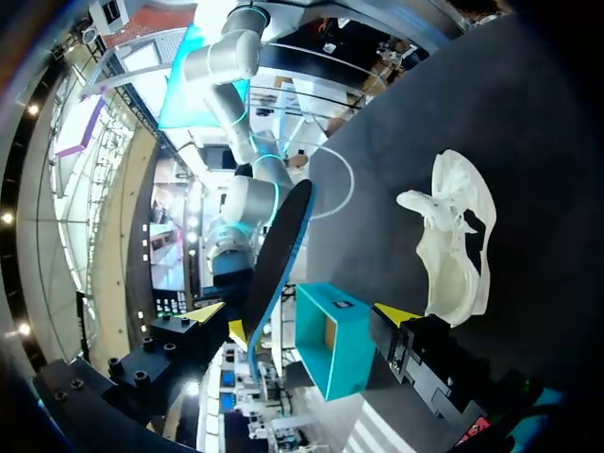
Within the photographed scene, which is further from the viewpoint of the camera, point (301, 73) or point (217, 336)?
point (301, 73)

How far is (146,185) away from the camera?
4.733m

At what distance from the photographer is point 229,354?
529.0 cm

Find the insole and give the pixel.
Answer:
[278, 256]

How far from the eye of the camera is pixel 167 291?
17.733 feet

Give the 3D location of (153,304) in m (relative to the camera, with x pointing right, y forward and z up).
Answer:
(-4.952, 5.065, -2.464)

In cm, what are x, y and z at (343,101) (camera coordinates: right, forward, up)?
(45.9, 177.5, 138.9)

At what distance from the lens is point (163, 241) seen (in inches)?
210.55

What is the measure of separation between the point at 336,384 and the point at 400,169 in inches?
23.78

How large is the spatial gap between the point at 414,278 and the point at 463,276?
0.165 meters

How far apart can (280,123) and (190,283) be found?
588.0 centimetres

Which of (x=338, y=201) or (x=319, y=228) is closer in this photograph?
(x=338, y=201)

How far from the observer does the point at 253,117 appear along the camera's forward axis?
3533mm

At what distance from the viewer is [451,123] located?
0.266 metres

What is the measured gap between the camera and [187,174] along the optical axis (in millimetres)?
5583

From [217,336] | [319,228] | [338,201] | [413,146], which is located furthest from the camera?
[319,228]

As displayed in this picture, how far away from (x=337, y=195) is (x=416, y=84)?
0.511 m

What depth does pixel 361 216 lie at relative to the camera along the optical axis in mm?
601
